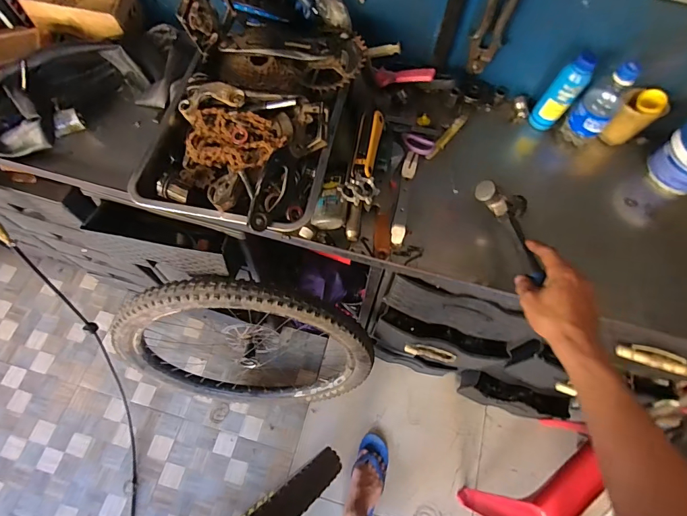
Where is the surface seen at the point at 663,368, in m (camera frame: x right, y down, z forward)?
(0.572, 0.197, 0.687)

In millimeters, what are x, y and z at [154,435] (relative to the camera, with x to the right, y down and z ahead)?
(-627, 589, 1278)

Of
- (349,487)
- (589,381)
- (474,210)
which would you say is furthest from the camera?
(349,487)

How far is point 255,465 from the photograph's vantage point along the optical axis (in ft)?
4.12

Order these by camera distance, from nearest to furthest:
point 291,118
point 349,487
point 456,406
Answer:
point 291,118
point 349,487
point 456,406

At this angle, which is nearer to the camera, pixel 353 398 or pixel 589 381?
pixel 589 381

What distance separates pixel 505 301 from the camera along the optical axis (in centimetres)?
65.2

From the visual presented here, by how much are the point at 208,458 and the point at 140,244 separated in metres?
0.81

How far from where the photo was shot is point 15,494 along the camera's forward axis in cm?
119.5

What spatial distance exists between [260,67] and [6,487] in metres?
1.49

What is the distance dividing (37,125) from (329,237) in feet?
1.75

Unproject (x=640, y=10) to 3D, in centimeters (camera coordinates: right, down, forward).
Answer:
(44.4, -36.9, 57.4)

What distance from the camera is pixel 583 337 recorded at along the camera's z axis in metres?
0.43

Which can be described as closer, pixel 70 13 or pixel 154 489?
pixel 70 13

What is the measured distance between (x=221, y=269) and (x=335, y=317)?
271 millimetres

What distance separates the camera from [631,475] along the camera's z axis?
355mm

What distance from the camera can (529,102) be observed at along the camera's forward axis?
753 mm

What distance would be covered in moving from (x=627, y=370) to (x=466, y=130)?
1.986 ft

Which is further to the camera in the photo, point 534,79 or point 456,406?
point 456,406

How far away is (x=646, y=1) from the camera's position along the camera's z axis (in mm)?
561

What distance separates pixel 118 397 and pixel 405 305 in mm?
1090

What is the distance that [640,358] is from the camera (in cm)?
68.4

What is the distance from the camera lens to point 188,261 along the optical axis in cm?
80.2
